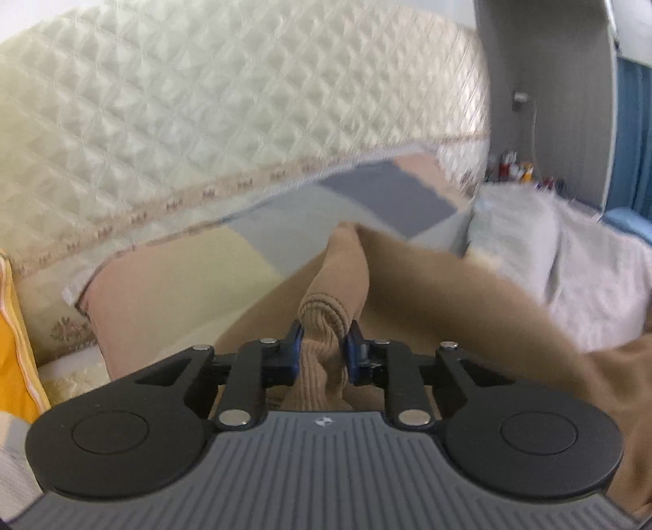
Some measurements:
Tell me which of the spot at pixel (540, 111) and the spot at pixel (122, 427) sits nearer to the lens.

the spot at pixel (122, 427)

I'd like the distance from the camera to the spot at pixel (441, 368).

86 millimeters

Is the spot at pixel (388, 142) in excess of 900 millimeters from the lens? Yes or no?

no

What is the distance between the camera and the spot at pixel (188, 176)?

443 millimeters

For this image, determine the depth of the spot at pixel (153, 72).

349 millimeters

